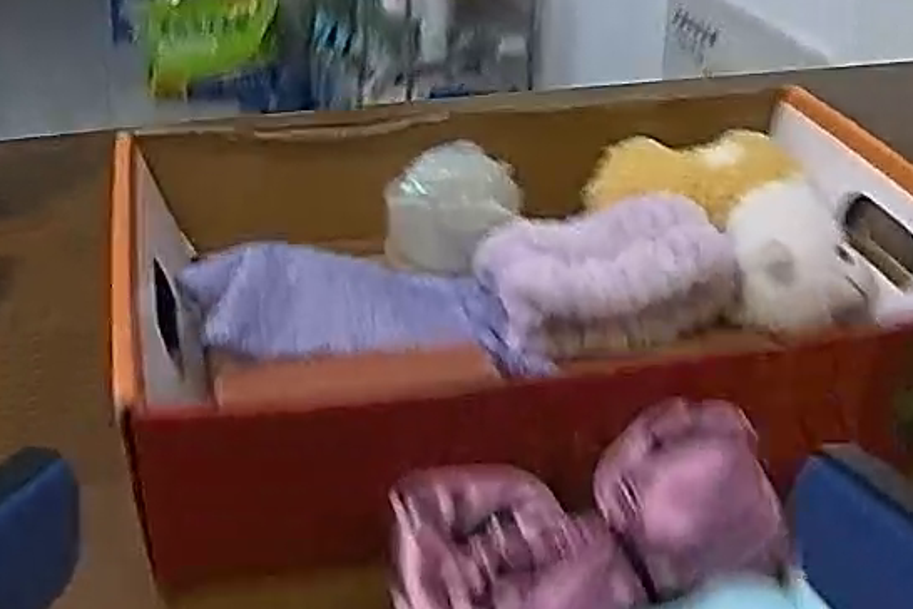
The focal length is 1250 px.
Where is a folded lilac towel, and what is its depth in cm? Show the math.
Location: (599, 276)
Edge pixels: (500, 303), (735, 251)
Size in pixels = sqrt((735 - 500)**2 + (303 - 251)**2) = 241 px
Physical size ~ 10.0 cm
Distance from the camera = focal length * physical size / size in pixels = 1250 * 10.0 / 241 = 51.9 cm
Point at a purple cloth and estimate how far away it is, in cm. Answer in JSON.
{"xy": [315, 301], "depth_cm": 45.9}
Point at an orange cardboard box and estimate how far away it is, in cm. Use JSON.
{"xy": [532, 429], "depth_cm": 36.8}
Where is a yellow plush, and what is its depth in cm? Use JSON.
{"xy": [703, 168], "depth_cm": 55.5}
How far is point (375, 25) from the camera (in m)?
2.474
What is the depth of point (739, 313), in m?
0.506
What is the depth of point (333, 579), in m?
0.376
